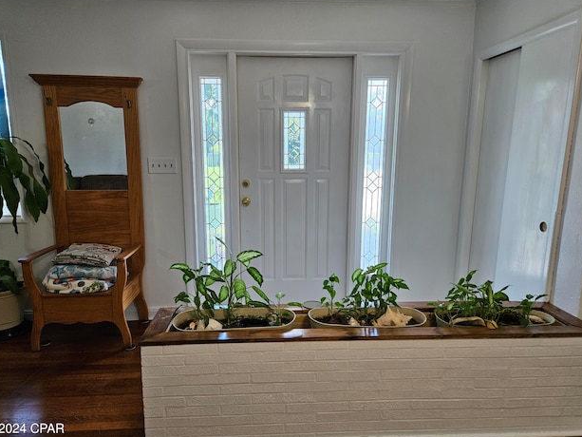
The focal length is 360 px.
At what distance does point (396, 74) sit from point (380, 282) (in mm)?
1656

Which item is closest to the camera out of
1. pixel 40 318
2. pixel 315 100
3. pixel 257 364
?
pixel 257 364

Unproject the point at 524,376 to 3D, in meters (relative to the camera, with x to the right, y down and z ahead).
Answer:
(0.88, 0.59, 1.35)

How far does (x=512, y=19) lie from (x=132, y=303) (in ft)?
9.82

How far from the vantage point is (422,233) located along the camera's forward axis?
8.62 ft

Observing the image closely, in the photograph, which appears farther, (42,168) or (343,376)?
(42,168)

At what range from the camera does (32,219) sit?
8.04 feet

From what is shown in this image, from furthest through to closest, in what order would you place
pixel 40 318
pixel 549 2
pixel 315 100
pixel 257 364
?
pixel 315 100 → pixel 40 318 → pixel 549 2 → pixel 257 364

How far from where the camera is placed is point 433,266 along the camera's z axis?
268cm

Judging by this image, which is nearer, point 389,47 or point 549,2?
point 549,2

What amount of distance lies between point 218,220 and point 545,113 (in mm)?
2040

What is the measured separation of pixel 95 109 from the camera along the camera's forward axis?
235cm

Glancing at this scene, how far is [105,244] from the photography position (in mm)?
2440

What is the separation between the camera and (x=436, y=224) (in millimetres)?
2625

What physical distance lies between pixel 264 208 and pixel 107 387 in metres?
1.43

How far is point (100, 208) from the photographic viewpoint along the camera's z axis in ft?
7.95

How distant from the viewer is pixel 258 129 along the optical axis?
2.52 metres

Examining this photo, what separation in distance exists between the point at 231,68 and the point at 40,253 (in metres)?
1.65

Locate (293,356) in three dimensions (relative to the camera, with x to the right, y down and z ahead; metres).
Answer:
(0.01, 0.50, 1.29)

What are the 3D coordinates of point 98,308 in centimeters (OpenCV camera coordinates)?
(-113, 53, 211)

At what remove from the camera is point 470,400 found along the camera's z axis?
1363 mm

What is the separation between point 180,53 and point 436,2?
5.53 ft

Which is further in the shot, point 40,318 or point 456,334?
point 40,318
